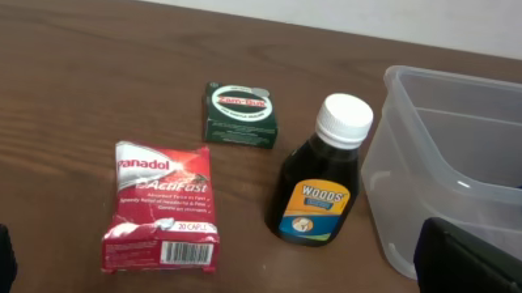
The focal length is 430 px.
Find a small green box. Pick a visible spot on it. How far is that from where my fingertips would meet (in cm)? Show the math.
Where the fingertips would meet: pixel (201, 242), depth ~ 9.5 cm
Small green box: pixel (241, 119), depth ~ 36.8 cm
Forward = object depth - fingertip depth = 36.8 - 9.5 = 27.3 cm
Right of the fingertips ~ 3.2 cm
Down from the fingertips ~ -1.0 cm
Straight-line distance = sqrt(forward**2 + right**2 + down**2) = sqrt(27.3**2 + 3.2**2 + (-1.0)**2) = 27.5 cm
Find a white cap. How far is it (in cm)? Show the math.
Location: (346, 117)
Edges: (334, 147), (354, 96)
Apparent size = sqrt((354 - 334)**2 + (147 - 96)**2) = 55 px
Physical size ~ 3.3 cm
Distance = focal length * physical size / apparent size = 430 * 3.3 / 55 = 25.8 cm
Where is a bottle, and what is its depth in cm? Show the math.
Location: (315, 191)
Edges: (287, 158), (359, 181)
Apparent size = sqrt((359 - 287)**2 + (181 - 158)**2) = 76 px
Physical size ~ 4.6 cm
Distance = focal length * physical size / apparent size = 430 * 4.6 / 76 = 26.0 cm
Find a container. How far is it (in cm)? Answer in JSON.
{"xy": [476, 135], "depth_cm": 35.1}
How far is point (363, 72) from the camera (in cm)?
52.4
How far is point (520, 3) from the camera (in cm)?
57.6
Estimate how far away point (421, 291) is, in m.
0.094
